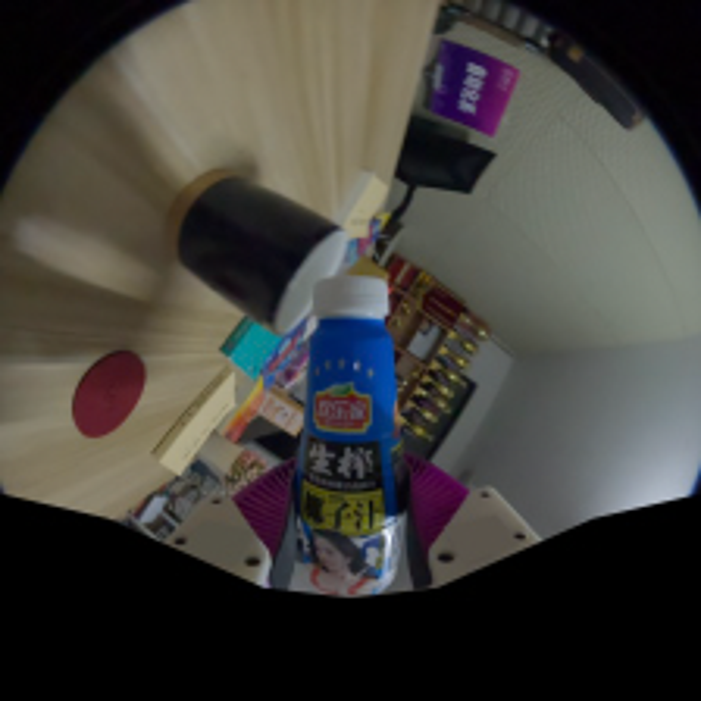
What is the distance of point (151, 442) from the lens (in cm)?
26.9

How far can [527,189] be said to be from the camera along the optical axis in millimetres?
1210

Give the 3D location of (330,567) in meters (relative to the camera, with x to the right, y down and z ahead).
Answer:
(-0.011, 0.105, 0.098)

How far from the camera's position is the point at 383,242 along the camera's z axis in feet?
8.827

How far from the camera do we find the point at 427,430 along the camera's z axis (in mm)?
3559

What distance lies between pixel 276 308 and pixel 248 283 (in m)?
0.022

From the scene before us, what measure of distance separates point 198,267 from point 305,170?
0.180 meters

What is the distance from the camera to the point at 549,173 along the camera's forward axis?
0.968 meters

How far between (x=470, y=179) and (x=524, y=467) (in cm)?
265.1

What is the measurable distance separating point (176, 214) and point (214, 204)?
29 mm

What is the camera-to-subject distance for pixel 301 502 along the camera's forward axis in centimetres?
11.1

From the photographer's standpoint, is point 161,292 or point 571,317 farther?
point 571,317

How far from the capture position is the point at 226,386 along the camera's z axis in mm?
410

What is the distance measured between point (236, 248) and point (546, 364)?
11.890ft

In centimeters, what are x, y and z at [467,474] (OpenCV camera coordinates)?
(153.4, 166.1, 312.4)

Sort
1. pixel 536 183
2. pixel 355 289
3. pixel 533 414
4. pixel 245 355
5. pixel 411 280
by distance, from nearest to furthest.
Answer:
pixel 355 289 < pixel 245 355 < pixel 536 183 < pixel 533 414 < pixel 411 280

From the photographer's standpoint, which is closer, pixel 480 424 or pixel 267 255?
pixel 267 255

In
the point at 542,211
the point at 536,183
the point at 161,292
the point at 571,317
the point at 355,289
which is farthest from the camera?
the point at 571,317

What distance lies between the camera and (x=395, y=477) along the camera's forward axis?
0.111 m

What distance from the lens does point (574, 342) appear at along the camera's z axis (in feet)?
7.103

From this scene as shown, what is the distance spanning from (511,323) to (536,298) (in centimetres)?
81.9

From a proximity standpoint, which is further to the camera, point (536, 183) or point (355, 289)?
point (536, 183)

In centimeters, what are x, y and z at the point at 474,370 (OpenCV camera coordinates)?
(173.2, 31.1, 361.5)
